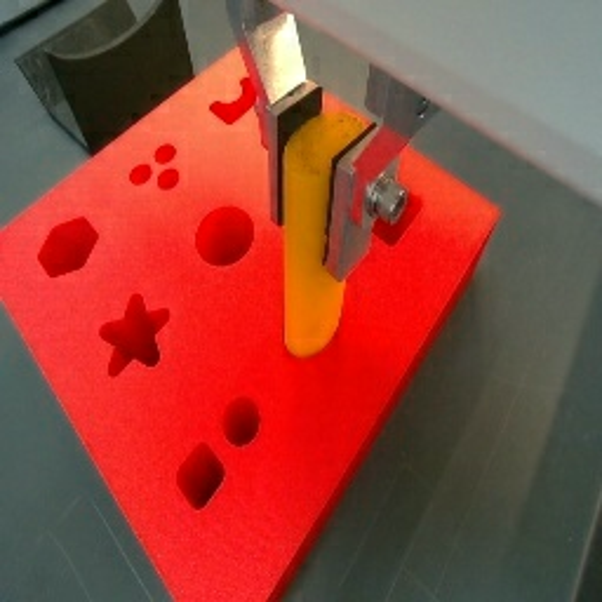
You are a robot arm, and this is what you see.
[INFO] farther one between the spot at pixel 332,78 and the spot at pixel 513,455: spot at pixel 332,78
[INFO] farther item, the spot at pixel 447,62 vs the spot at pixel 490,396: spot at pixel 490,396
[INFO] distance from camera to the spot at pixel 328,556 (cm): 19
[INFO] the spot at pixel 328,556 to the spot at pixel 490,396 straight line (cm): 12
